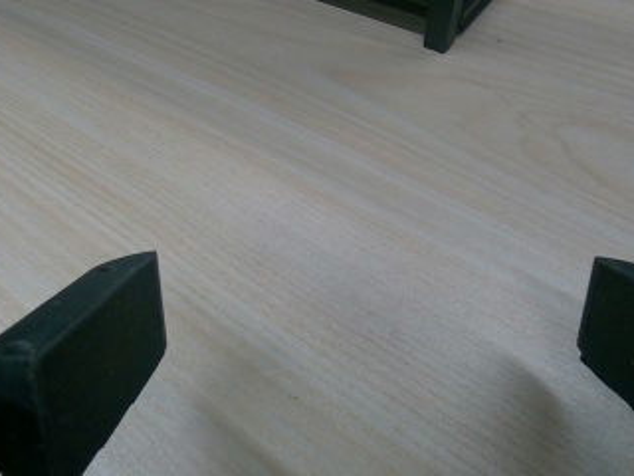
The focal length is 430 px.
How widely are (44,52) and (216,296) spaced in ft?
0.537

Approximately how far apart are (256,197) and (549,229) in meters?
0.093

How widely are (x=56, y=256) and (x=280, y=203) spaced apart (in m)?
0.071

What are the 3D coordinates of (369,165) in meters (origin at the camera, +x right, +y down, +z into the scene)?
(0.018, -0.025, 0.149)

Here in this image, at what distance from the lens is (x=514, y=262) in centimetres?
12.4

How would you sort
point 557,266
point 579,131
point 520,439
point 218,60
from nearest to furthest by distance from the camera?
point 520,439 < point 557,266 < point 579,131 < point 218,60

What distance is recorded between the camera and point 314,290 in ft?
0.401

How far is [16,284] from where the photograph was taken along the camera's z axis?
12.9cm

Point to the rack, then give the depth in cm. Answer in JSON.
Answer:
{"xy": [440, 26], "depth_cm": 18.1}

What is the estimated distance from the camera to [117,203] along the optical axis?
14.5 centimetres

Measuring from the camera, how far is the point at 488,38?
18.9 centimetres

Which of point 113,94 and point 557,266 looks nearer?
point 557,266

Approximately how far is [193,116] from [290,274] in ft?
0.270

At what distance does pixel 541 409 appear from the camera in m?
0.101

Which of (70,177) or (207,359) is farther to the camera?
(70,177)

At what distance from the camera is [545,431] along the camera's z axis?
3.86 inches

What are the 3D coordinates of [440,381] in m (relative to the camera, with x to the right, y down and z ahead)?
(0.031, 0.036, 0.106)

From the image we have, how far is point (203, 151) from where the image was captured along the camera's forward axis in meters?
0.157
